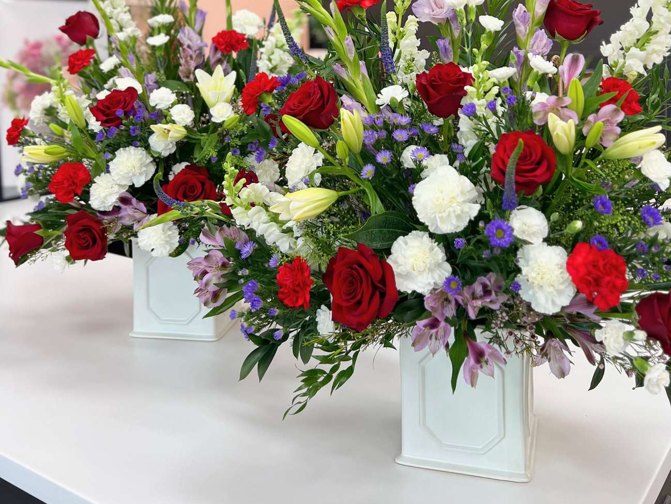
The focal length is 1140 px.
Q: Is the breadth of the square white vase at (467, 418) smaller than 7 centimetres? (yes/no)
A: No.
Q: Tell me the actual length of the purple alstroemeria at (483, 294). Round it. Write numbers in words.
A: Five centimetres.
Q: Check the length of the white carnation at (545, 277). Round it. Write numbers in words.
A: Seven centimetres.
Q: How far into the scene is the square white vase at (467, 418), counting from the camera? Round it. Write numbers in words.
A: One hundred thirty centimetres.
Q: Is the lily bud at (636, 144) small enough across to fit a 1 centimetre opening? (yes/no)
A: No.
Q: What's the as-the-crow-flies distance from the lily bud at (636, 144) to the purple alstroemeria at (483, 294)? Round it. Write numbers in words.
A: Twenty-two centimetres.
